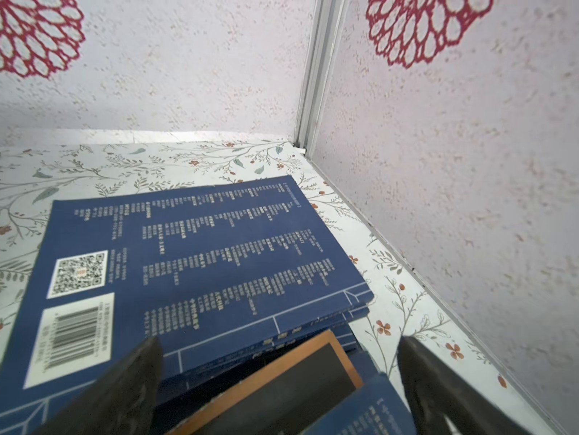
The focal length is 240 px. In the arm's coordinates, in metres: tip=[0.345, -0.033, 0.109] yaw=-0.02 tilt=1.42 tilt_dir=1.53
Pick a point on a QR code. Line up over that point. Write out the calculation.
QR code: at (77, 274)
Going straight down, the gripper lands at: (274, 393)
Gap right in the picture ≈ -0.122 m
Gap up in the picture ≈ 0.051 m
Picture right, in the arm's axes = (cos(yaw), sin(yaw)) = (cos(-0.02), sin(-0.02)) = (1.000, -0.020)
Picture up, in the arm's axes = (-sin(yaw), cos(yaw)) = (0.020, 1.000)
Move = gap right · picture right + gap up · picture up = -0.122 · (1.000, -0.020) + 0.051 · (0.020, 1.000) = (-0.121, 0.053) m
Goal = tip + move = (0.345, -0.033) + (-0.121, 0.053) = (0.224, 0.020) m
Length of the move = √((-0.121)² + 0.053²) = 0.132 m
Lined up to begin with (within 0.02 m)? 0.132 ≥ 0.02, so no
